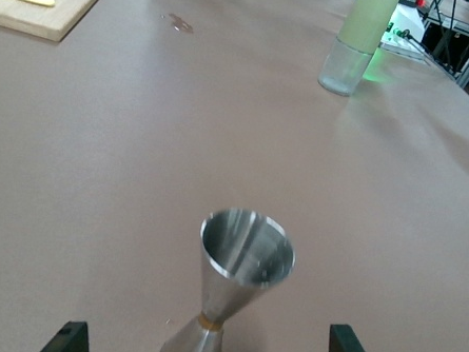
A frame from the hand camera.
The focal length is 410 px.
1. Determine the lateral and vertical displacement of the end effector required to align it with the jigger in the end effector's frame. Measure in mm. A rough figure will do. Reply in plain English.
To face the jigger head-on, the hand should translate 6 mm right and 3 mm up.
2. If we only count the gripper's forward direction, how far is the jigger from the fingertips? Measure in mm. A rough figure will do. Reply in plain English.
Depth-wise, along the approach, the jigger lies in front of the fingers by 29 mm.
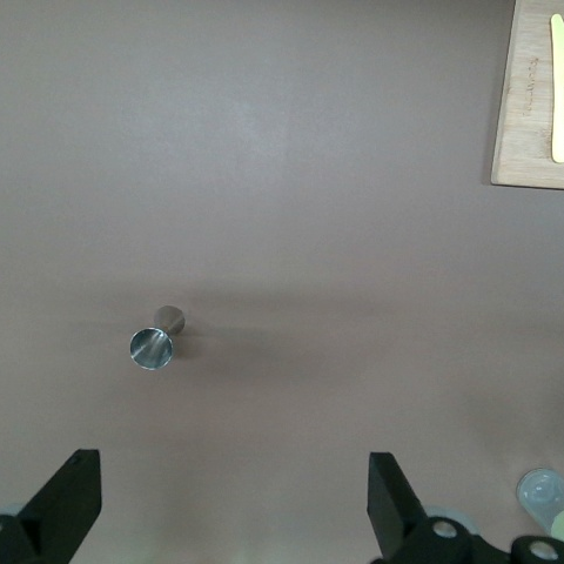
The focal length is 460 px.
3. If we only count the gripper's forward direction, how far is the small silvery metal jigger seen at column 156, row 341 from the fingertips? Measure in mm. A rough figure will do. Reply in plain English.
Depth-wise, along the approach, the small silvery metal jigger seen at column 156, row 341 lies in front of the fingers by 341 mm.
